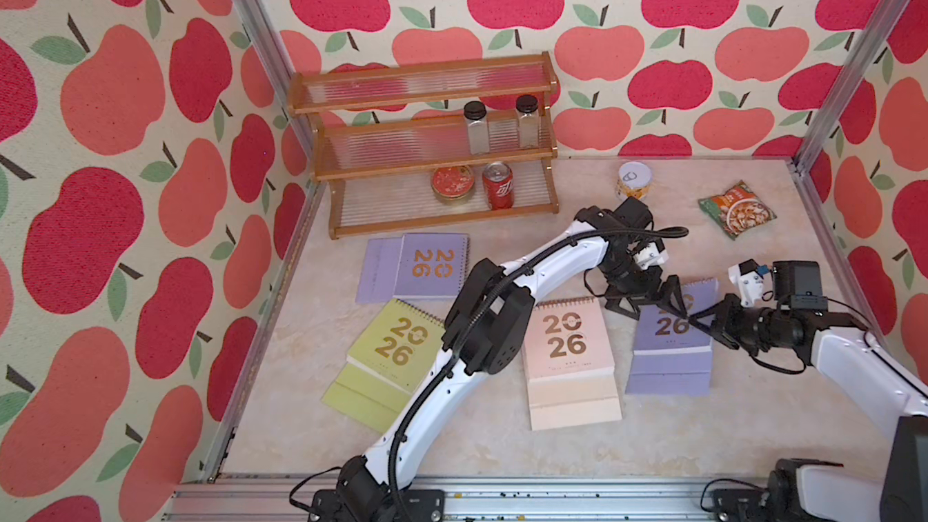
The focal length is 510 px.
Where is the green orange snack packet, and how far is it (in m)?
(743, 211), 1.094 m
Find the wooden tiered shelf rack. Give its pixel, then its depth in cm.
(419, 143), 117.9 cm
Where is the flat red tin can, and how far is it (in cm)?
(450, 184), 111.6 cm
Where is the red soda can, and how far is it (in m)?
(499, 178), 1.040 m
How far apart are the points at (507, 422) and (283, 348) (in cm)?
43.5
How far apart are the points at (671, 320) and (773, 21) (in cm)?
62.6
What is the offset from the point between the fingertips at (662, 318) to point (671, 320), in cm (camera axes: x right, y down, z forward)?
1.1, -0.3, -2.5
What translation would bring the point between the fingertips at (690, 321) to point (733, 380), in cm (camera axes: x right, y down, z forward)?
7.9, 10.7, 1.5
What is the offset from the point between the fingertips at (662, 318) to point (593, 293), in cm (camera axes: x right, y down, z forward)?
-13.3, -6.0, -7.8
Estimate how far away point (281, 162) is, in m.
1.095
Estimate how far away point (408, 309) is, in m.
0.959
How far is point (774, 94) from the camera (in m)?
1.133
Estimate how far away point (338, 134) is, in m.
1.174
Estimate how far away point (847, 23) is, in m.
0.996
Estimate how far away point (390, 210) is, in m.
1.142
